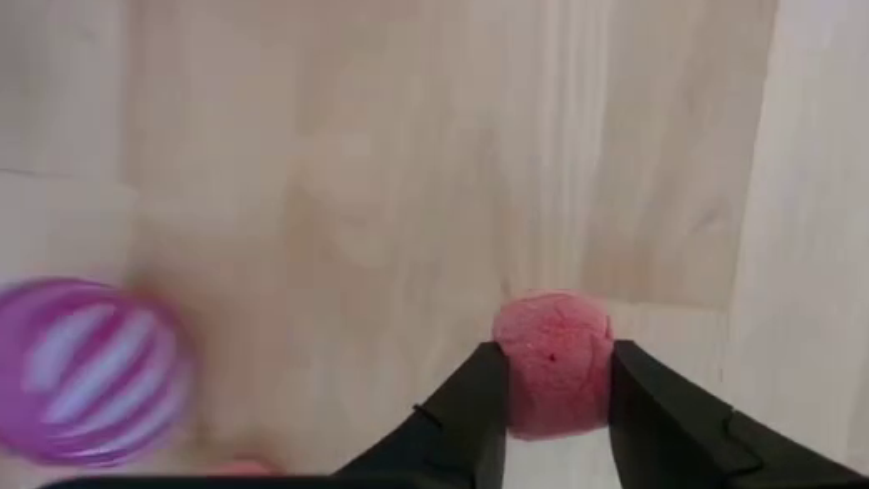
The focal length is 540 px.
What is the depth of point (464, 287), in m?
0.169
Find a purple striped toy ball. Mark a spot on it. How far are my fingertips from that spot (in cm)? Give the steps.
Where the fingertips would meet: at (555, 363), depth: about 10.9 cm
Purple striped toy ball: at (79, 361), depth: about 12.5 cm
Forward = object depth - fingertip depth = 12.5 - 10.9 = 1.6 cm
Right of the fingertips: about -10.9 cm
Down from the fingertips: about 0.2 cm
Total distance = sqrt(forward^2 + right^2 + down^2) = sqrt(1.6^2 + (-10.9)^2 + 0.2^2) = 11.0 cm
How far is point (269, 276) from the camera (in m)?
0.167
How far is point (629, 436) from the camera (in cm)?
8.7
